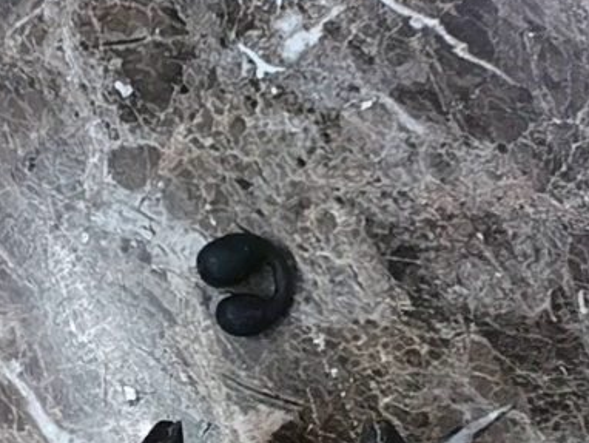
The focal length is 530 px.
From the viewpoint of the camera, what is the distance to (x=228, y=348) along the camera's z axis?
0.136 meters

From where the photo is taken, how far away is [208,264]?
0.426ft

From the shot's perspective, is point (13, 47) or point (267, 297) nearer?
point (267, 297)

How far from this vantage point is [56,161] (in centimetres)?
15.8

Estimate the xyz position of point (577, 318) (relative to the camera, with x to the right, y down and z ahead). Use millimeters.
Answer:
(77, 28, 129)

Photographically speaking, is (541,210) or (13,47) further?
(13,47)

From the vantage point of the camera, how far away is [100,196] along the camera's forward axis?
0.153m

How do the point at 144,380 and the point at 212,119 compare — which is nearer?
the point at 144,380

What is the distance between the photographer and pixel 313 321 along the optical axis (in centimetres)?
13.6

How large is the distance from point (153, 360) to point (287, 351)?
3.6 centimetres

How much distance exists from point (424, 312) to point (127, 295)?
0.081 metres

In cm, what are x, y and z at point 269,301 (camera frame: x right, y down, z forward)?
(-0.6, 2.0, 13.1)

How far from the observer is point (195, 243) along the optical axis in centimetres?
14.6

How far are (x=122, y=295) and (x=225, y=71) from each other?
76 millimetres

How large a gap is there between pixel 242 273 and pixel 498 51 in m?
0.106

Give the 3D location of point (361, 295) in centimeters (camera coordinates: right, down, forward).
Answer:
(1.8, 1.9, 13.7)

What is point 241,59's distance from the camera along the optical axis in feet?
0.535

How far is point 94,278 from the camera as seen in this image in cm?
14.5

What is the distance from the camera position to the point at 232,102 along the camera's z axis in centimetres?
15.8

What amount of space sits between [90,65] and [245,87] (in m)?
0.058

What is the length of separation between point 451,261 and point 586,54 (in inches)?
3.45
